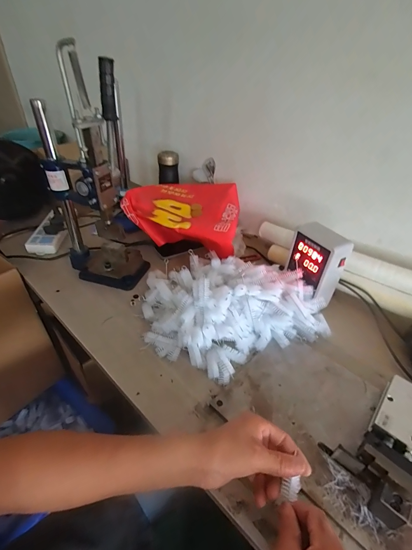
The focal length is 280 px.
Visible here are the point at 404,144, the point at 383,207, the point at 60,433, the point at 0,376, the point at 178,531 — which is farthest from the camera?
the point at 0,376

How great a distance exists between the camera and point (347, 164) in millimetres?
652

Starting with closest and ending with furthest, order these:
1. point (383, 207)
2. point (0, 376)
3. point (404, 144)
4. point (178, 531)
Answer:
1. point (178, 531)
2. point (404, 144)
3. point (383, 207)
4. point (0, 376)

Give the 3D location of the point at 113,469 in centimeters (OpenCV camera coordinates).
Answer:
(-10.8, 22.7, 32.1)

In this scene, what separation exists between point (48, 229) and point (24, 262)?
0.126 metres

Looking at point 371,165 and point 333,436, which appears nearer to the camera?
point 333,436

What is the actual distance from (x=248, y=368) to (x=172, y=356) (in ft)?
0.464

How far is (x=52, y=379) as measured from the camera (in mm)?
947

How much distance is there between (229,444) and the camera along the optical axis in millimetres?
325

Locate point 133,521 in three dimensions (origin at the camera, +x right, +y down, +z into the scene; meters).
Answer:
(-0.119, 0.405, 0.452)

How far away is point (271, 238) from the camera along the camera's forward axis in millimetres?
788

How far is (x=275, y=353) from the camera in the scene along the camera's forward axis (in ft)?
1.739

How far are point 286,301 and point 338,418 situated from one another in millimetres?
209

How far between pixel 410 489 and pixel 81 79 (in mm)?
841

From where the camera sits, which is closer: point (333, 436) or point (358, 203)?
point (333, 436)

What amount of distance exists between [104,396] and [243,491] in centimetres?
57.4

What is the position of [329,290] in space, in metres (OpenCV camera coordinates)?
(0.271, 0.034, 0.604)

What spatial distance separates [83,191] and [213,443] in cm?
50.7

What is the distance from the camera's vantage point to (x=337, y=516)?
0.336 metres

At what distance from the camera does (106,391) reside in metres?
0.795

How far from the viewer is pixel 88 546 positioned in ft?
1.330

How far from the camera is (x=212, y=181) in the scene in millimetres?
951

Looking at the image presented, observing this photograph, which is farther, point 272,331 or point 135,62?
point 135,62
